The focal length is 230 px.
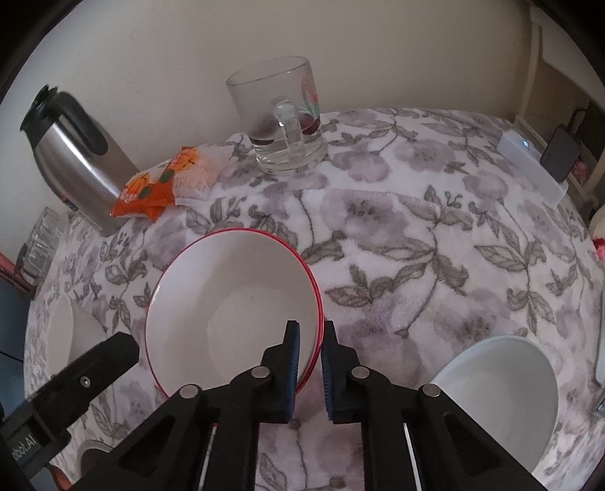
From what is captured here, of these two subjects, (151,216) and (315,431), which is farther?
(151,216)

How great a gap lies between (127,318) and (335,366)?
0.792ft

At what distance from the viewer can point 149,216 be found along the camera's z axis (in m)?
0.236

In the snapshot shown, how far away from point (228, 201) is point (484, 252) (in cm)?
25.1

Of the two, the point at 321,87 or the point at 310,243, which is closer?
the point at 310,243

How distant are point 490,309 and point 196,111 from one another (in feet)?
1.490

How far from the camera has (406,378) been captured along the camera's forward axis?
0.133 m

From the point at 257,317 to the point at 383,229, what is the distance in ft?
0.399

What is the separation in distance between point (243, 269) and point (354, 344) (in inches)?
3.72

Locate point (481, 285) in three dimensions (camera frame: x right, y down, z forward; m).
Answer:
(0.139, 0.015, 0.146)

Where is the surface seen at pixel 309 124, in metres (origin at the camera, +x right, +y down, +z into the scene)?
(0.002, -0.136, 0.192)

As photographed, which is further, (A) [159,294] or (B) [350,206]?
(B) [350,206]

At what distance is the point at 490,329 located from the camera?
130mm

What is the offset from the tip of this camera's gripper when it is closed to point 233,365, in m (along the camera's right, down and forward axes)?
(-0.054, 0.034, 0.021)

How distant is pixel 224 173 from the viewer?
25.8cm

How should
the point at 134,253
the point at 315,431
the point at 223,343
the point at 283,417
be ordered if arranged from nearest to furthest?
the point at 283,417
the point at 315,431
the point at 223,343
the point at 134,253

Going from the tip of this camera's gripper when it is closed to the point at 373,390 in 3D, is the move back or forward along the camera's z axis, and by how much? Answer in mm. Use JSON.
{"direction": "back", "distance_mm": 60}

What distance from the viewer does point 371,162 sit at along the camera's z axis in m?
0.221

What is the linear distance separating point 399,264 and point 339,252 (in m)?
0.048

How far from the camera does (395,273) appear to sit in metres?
0.166

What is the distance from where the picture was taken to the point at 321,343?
0.104 m

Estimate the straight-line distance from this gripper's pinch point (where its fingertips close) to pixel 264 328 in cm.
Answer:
4.3

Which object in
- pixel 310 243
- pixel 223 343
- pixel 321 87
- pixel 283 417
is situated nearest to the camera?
pixel 283 417

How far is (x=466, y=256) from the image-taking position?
15.9cm

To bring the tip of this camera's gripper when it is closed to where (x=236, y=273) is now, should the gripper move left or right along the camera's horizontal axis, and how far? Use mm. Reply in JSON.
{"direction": "left", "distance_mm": 52}

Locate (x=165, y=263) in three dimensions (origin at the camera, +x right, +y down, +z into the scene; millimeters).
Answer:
(-153, -3, 217)

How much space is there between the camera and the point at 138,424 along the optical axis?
143 mm
